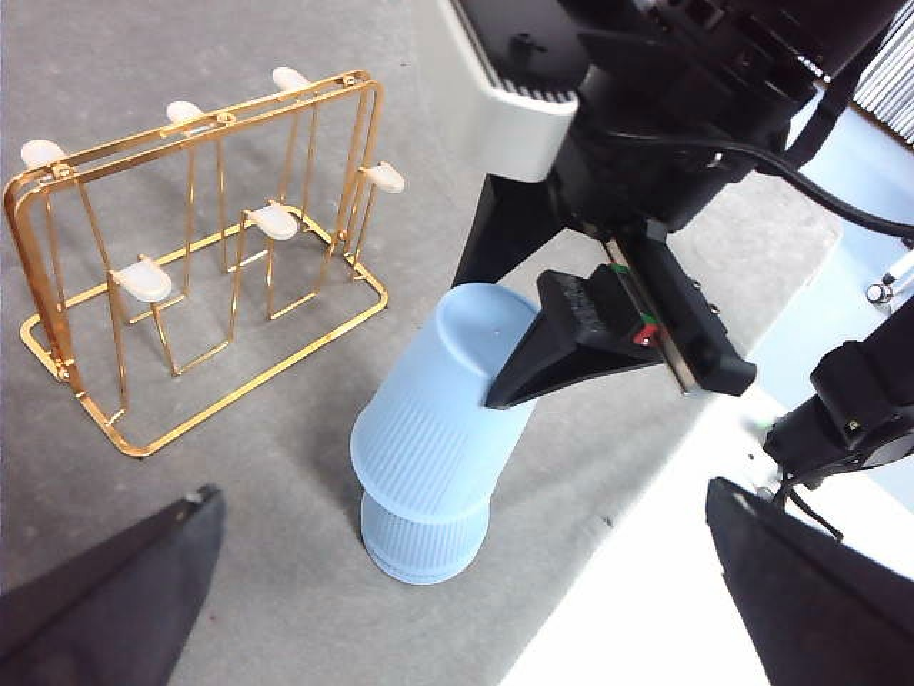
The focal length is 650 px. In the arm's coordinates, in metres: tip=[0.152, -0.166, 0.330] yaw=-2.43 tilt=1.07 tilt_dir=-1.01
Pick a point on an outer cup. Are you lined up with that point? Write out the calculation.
Outer cup: pixel (430, 449)
Spot straight below the gripper: below the picture
Error right in the picture ≈ 0.022 m
Error up in the picture ≈ 0.102 m
Picture right, in the arm's axes = (cos(yaw), sin(yaw)) = (cos(-2.43), sin(-2.43)) = (-0.757, -0.653)
Picture up, in the arm's axes = (-sin(yaw), cos(yaw)) = (0.653, -0.757)
Move = error right · picture right + error up · picture up = 0.022 · (-0.757, -0.653) + 0.102 · (0.653, -0.757) = (0.050, -0.092) m
Goal = tip + move = (0.152, -0.166) + (0.050, -0.092) = (0.202, -0.258) m
Length of the move = √(0.050² + (-0.092)²) = 0.105 m
Lined up (within 0.02 m)? 0.105 ≥ 0.02, so no
